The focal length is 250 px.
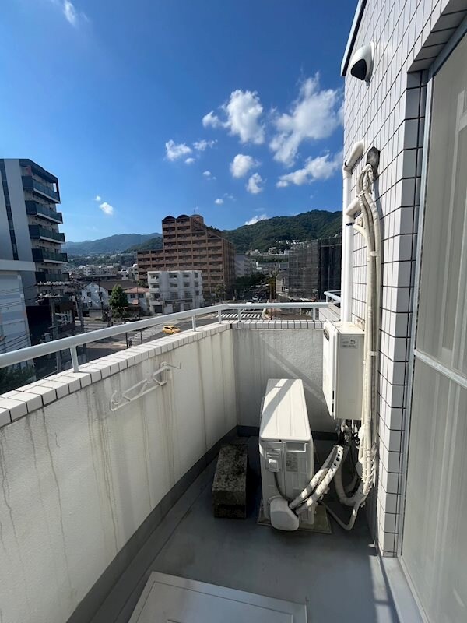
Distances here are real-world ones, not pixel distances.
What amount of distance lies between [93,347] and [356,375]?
8.19ft

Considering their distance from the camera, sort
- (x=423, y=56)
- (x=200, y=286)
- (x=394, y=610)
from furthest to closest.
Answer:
(x=200, y=286), (x=394, y=610), (x=423, y=56)

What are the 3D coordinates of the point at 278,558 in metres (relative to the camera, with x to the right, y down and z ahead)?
(0.34, 1.89, 1.93)

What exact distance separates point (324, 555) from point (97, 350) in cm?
255

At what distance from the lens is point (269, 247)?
58.2m

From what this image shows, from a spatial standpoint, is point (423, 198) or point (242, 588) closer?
point (423, 198)

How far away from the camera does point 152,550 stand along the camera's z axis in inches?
79.5

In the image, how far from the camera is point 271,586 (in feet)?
5.70

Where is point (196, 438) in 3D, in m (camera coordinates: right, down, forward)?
(-0.41, 1.39, 2.77)

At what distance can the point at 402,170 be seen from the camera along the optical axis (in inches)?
56.3

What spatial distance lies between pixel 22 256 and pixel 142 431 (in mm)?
33927

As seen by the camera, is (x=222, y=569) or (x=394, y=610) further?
(x=222, y=569)

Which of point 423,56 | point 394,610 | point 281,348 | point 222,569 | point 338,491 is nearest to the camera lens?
point 423,56

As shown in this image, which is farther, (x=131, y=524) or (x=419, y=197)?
(x=131, y=524)

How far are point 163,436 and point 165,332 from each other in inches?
45.5

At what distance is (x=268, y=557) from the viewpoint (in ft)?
6.35

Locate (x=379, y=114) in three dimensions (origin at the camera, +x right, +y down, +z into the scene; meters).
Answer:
(1.04, -1.40, 1.79)

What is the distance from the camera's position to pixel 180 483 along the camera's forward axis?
253 centimetres

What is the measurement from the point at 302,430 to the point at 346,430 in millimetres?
694

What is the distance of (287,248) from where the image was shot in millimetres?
52875

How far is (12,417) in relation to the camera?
1.20 m

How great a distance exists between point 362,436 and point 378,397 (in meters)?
0.35

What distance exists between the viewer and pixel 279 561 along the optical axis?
1.91m
